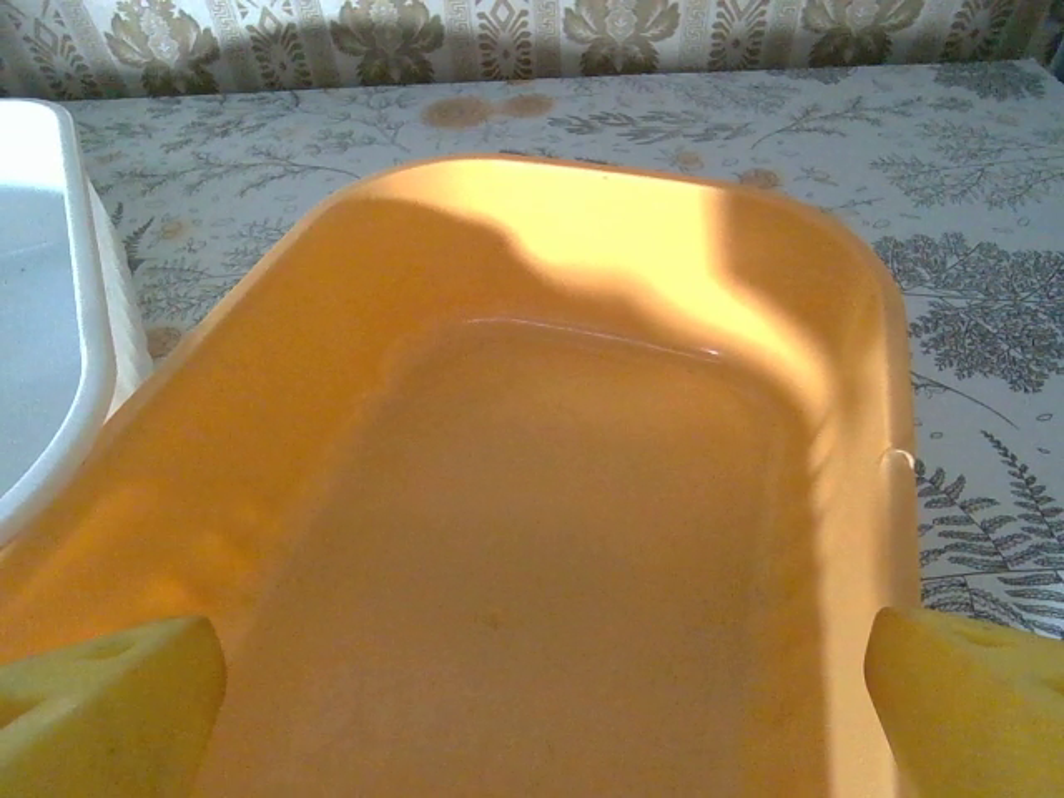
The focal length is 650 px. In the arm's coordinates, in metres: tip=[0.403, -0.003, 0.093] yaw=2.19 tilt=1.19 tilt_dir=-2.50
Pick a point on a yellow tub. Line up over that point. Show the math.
Yellow tub: pixel (522, 481)
Spot straight below the gripper: (560, 775)
Gap right in the picture ~ -0.009 m
Gap up in the picture ~ 0.080 m
Picture right, in the arm's axes = (cos(yaw), sin(yaw)) = (cos(2.19), sin(2.19)) = (-0.580, 0.814)
Picture up, in the arm's axes = (-sin(yaw), cos(yaw)) = (-0.814, -0.580)
Move = gap right * picture right + gap up * picture up = -0.009 * (-0.580, 0.814) + 0.080 * (-0.814, -0.580) = (-0.060, -0.054) m
Target = tip + move = (0.403, -0.003) + (-0.060, -0.054) = (0.343, -0.057) m
Length of the move = sqrt((-0.060)**2 + (-0.054)**2) = 0.081 m
Lined up to begin with (within 0.02 m)? 0.081 >= 0.02, so no
